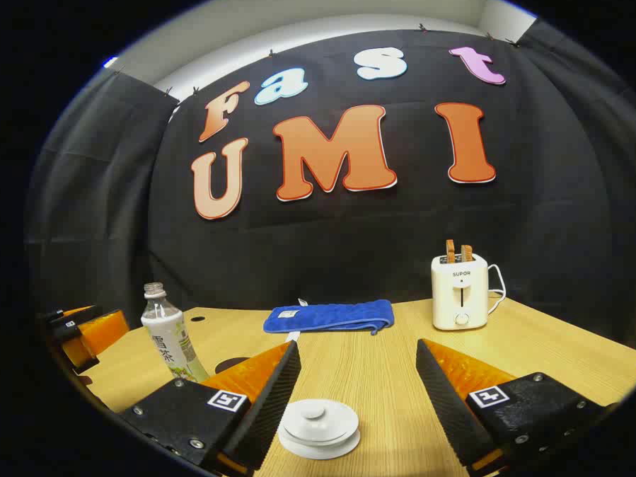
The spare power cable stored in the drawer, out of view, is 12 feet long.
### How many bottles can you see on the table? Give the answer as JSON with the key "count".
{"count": 1}

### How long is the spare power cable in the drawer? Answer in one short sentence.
The spare power cable is 12 feet long.

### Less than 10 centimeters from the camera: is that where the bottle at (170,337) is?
no

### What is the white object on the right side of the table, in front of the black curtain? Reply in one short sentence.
It is a toaster.

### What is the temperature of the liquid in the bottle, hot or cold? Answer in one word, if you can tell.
Unknown

